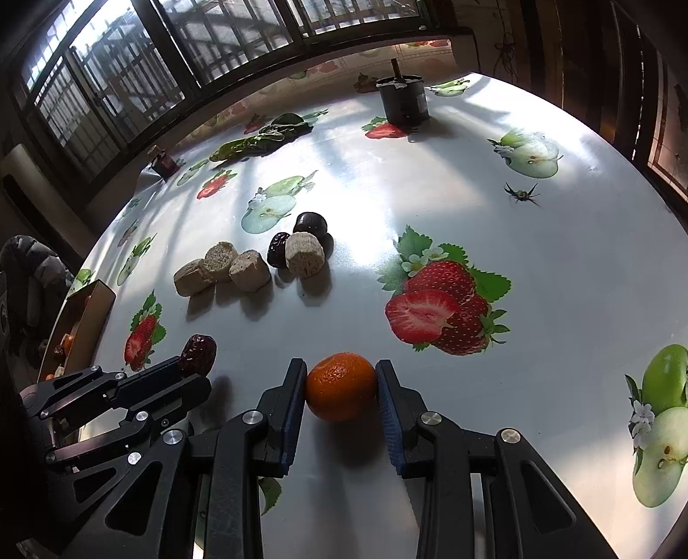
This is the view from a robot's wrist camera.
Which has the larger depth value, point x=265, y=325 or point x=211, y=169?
point x=211, y=169

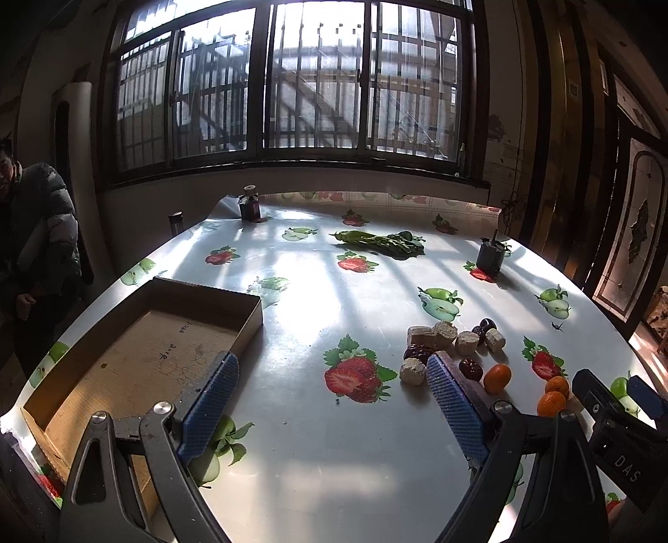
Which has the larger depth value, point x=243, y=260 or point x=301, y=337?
point x=243, y=260

